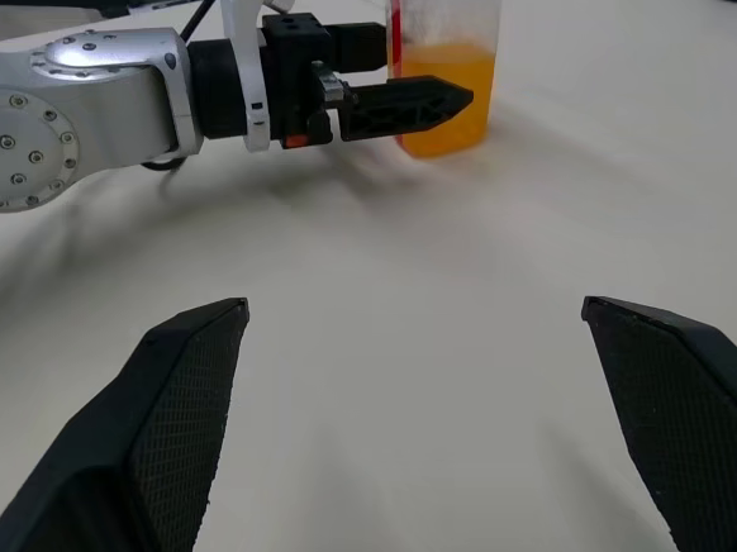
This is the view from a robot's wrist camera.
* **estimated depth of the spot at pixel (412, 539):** 14.7 cm
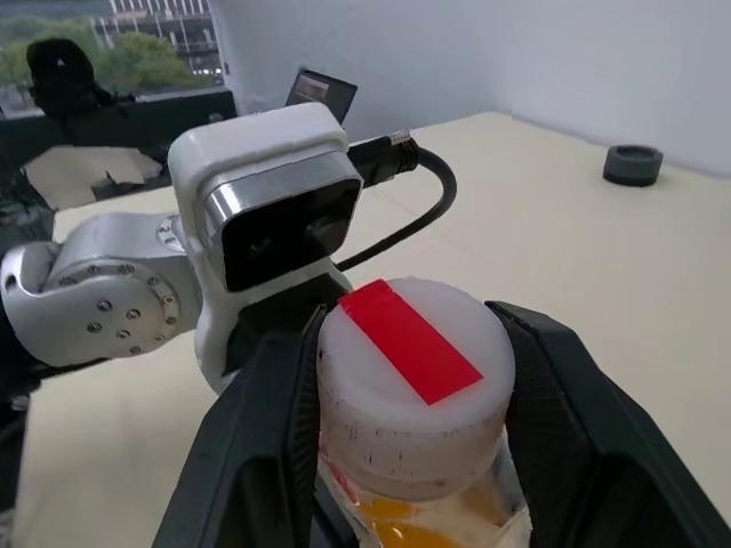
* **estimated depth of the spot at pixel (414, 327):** 8.6 cm
